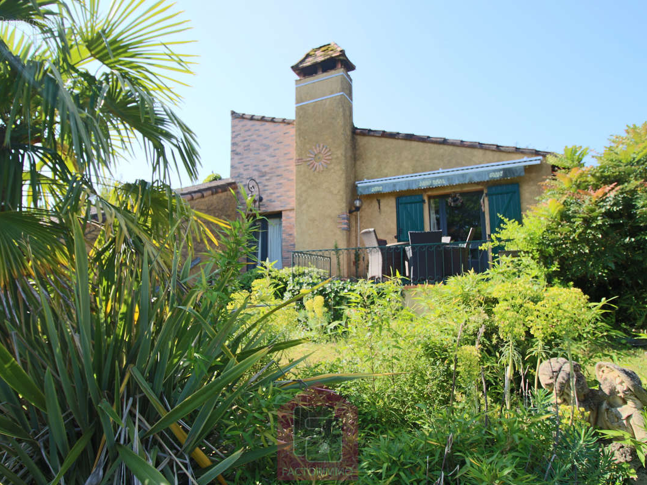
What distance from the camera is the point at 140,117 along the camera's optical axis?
349cm

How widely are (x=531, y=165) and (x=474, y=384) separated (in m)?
9.17

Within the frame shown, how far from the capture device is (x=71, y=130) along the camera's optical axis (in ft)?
8.42

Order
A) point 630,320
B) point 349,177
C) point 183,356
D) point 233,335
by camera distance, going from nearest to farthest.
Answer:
point 183,356, point 233,335, point 630,320, point 349,177

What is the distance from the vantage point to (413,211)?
37.1 ft

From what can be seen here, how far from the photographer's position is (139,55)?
351 centimetres

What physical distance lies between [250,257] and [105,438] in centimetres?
108

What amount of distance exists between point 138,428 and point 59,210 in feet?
6.32

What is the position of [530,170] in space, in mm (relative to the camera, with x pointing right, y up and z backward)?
(5189, 1805, -10154)

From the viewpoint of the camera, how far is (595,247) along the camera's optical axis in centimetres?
568

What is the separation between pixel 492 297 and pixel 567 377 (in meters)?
1.19

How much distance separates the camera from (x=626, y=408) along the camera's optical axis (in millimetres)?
2332

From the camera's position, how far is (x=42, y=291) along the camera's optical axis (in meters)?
1.86

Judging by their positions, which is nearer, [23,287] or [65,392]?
[65,392]

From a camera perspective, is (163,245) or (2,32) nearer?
(163,245)

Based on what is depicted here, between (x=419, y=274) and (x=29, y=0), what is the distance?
6.95 metres

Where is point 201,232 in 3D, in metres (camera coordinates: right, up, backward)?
(-0.98, 0.08, -3.20)

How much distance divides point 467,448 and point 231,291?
54.2 inches

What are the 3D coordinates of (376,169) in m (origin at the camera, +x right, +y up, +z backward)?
(1.56, 2.14, -11.76)

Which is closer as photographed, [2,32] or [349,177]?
[2,32]

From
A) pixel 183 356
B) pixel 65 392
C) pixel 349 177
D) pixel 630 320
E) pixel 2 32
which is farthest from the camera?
pixel 349 177

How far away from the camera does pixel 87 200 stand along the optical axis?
8.81ft

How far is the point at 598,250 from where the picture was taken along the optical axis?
5686 millimetres
